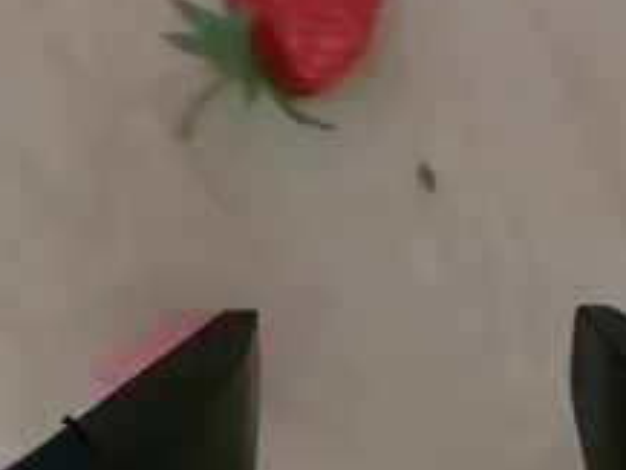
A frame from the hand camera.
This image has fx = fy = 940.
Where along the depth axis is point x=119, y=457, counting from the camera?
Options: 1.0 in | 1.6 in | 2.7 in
2.7 in
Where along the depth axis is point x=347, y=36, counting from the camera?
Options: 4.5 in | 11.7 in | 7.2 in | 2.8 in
7.2 in
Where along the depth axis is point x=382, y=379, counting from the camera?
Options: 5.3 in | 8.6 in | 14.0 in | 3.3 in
8.6 in
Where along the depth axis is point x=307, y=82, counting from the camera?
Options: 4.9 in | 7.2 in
7.2 in
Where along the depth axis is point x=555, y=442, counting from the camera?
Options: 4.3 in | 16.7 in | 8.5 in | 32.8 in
8.5 in
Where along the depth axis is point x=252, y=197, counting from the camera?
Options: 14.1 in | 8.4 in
8.4 in
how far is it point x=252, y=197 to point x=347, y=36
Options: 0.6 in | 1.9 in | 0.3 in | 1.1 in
1.9 in
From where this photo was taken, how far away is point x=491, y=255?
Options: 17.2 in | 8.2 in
8.2 in
